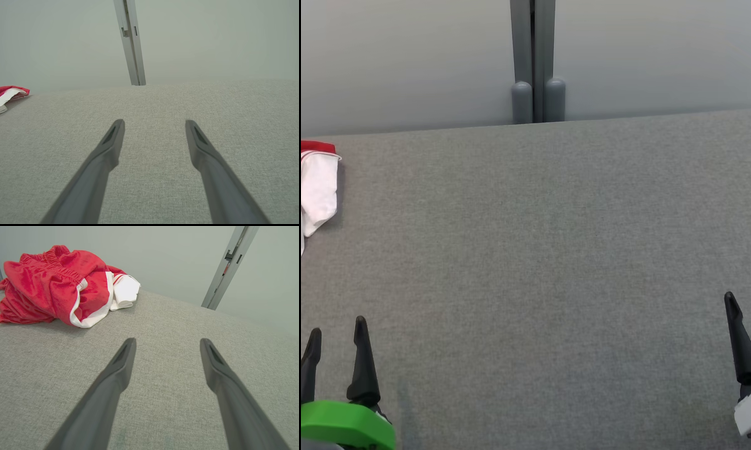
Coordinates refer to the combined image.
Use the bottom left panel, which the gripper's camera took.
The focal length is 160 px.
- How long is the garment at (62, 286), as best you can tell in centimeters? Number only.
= 27.8
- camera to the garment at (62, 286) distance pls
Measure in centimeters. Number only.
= 21.4
